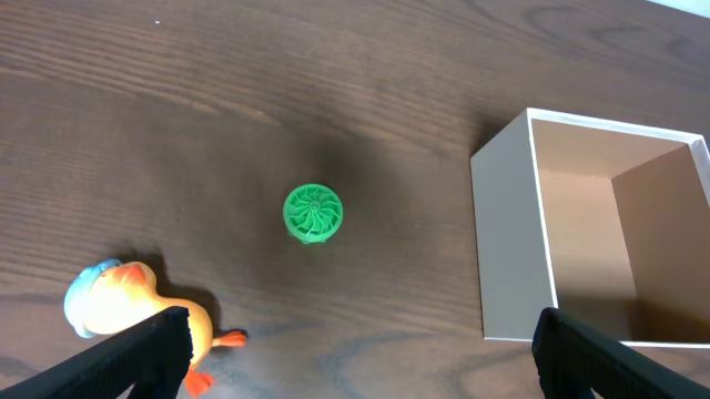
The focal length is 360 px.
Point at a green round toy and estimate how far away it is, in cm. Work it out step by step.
Position in the image: (312, 205)
Edges: (283, 213), (342, 213)
Size in the image = 342 - 283 = 59 px
True size: about 5.1 cm
Depth = focal length * true size / size in the image = 360 * 5.1 / 59 = 31.1 cm
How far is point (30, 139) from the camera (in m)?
0.310
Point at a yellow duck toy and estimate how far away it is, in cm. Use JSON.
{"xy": [112, 299], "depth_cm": 24.4}
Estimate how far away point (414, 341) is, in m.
0.320
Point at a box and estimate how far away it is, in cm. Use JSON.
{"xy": [592, 184], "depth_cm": 41.6}
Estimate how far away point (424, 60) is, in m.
0.429
